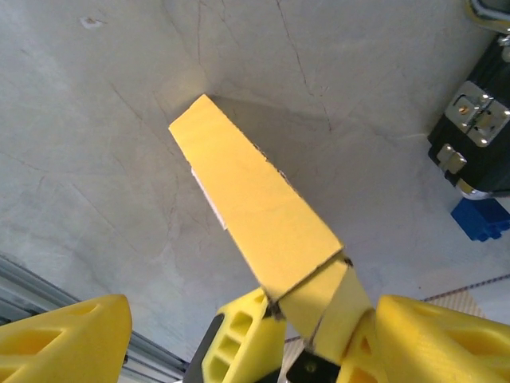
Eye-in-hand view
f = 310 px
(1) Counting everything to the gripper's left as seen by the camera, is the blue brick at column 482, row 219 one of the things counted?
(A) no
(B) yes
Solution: (A) no
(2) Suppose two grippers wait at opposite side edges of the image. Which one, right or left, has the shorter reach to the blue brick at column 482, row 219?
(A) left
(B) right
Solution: (B) right
